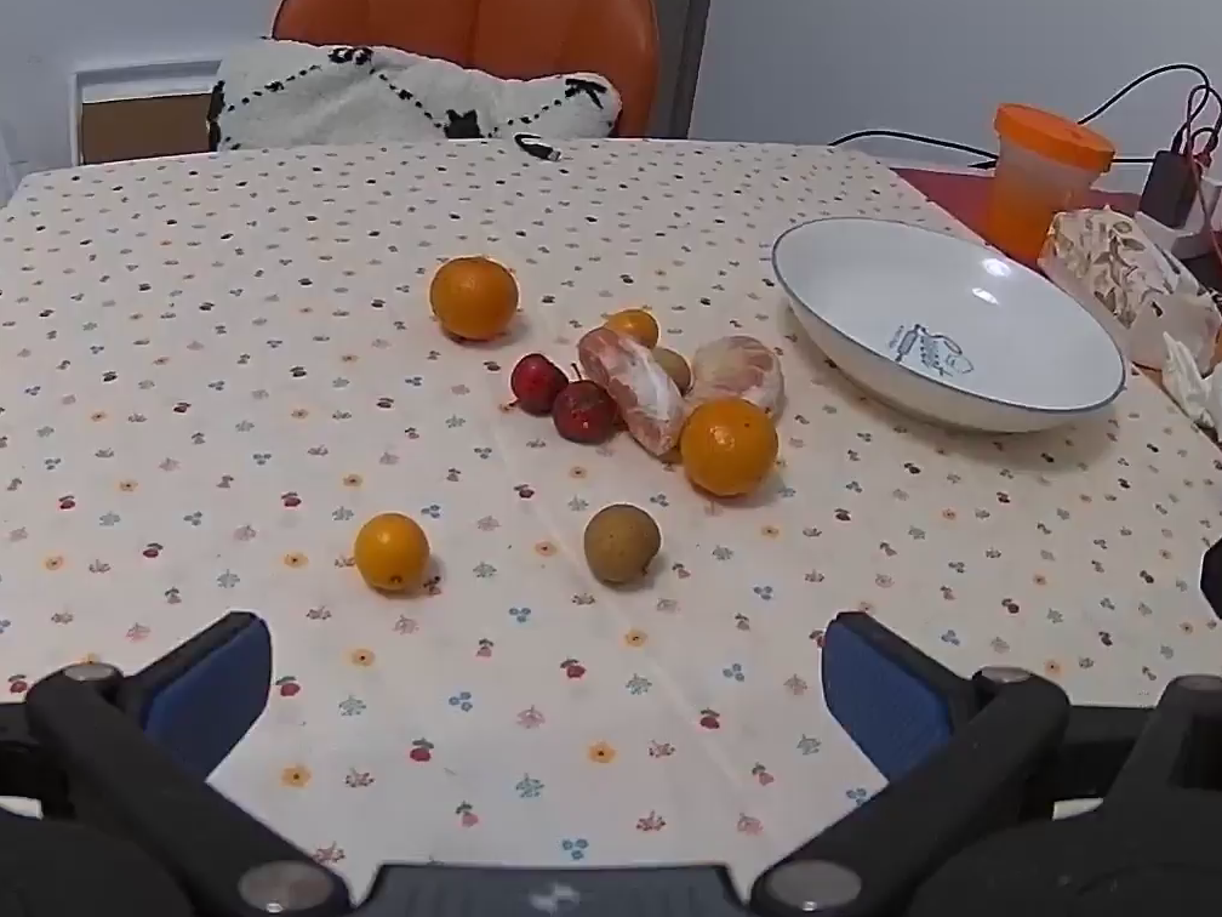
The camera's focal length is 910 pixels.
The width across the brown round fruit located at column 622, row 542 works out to 2.7 centimeters.
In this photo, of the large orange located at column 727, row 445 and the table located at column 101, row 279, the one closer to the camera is the large orange.
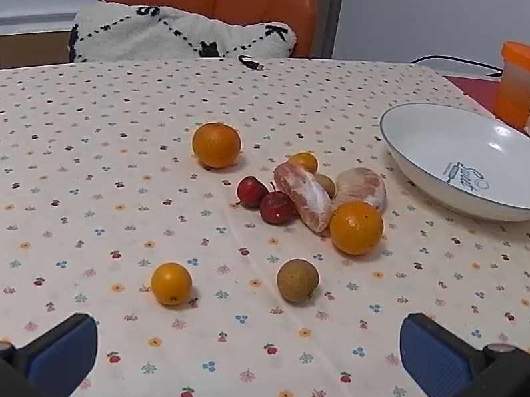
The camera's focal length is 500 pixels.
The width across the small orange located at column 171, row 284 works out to 2.6 centimeters.
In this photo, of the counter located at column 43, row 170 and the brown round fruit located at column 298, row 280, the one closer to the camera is the brown round fruit.
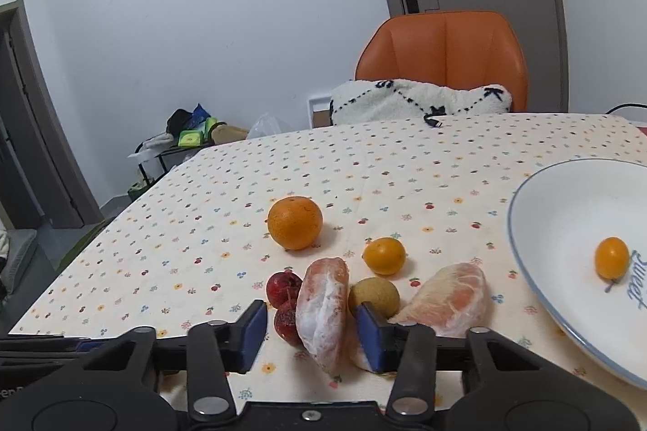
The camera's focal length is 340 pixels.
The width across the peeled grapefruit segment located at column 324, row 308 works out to 2.5 centimeters.
